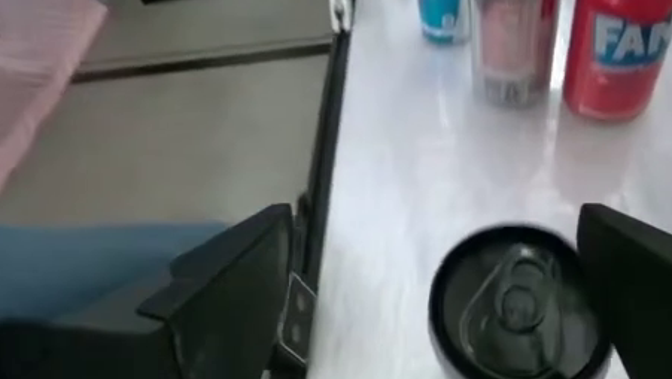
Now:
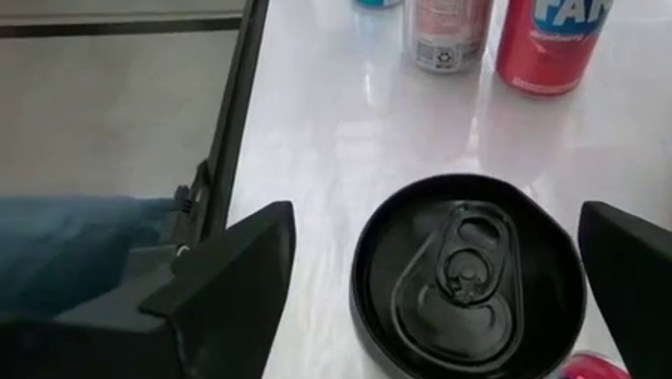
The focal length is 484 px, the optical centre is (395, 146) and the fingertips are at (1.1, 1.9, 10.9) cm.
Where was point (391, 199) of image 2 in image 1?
[461, 243]
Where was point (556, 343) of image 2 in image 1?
[592, 364]
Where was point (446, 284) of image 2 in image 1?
[502, 314]
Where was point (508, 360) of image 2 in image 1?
[552, 375]
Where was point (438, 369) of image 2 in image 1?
out of view
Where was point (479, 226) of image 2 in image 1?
[529, 266]
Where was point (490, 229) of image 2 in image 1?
[538, 269]
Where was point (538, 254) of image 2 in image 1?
[576, 288]
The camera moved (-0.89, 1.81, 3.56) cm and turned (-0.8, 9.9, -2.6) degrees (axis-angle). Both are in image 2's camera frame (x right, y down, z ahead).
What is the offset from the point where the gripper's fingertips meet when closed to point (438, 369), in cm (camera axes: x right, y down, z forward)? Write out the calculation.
In image 1: out of view, so can't triangulate
Estimated depth ≈ 10.5 cm
Right of the camera = (x - centre x) × depth / focal length = (438 - 395) × 10.5 / 484 = 0.9 cm
Down from the camera = (y - centre y) × depth / focal length = (369 - 146) × 10.5 / 484 = 4.8 cm
From the fingertips = (right, down, depth) - fingertips = (0.9, 4.8, 10.5) - (1.1, 1.9, 10.9) = (-0.2, 2.9, -0.4) cm
Is that point where the fingertips would close? no
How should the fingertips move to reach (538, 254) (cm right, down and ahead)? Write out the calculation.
In image 1: (576, 288)
Lens distortion: small
Corrected for the turn = (576, 288) rotated by (0.8, -9.9, 2.6) degrees = (479, 280)
Parallax in x = 479 - 538 = -59 px
Pixels from centre = 479 - 395 = 84 px
Depth = (focal length × move right - pixels from centre × move ahead) / parallax = (484 × (-0.89) - 84 × 3.56) / (-59) = (-430.76 - 299.04) / (-59) = -729.8 / (-59) = 12.4 cm
Right of the camera = (x - centre x) × depth / focal length = (538 - 395) × 12.4 / 484 = 3.7 cm
Down from the camera = (y - centre y) × depth / focal length = (254 - 146) × 12.4 / 484 = 2.8 cm
From the fingertips = (right, down, depth) - fingertips = (3.7, 2.8, 12.4) - (1.1, 1.9, 10.9) = (2.6, 0.9, 1.5) cm
Is that point where the fingertips would close? maybe
